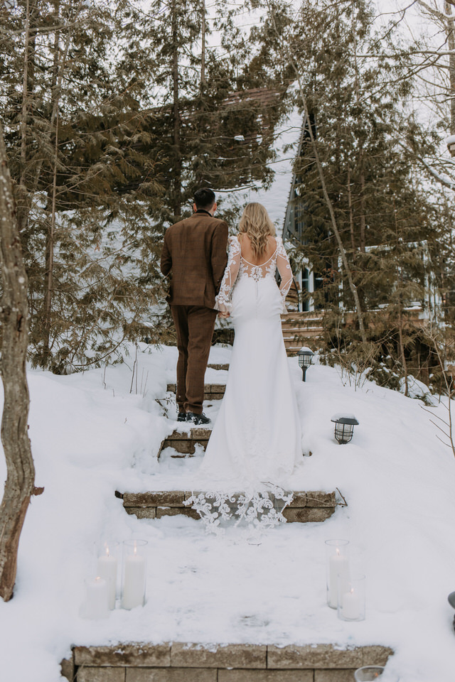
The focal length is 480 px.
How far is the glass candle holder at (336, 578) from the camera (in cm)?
194.1
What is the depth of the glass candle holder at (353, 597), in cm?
182.8
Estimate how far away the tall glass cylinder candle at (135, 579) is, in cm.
188.9
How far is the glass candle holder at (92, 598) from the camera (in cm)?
180.9
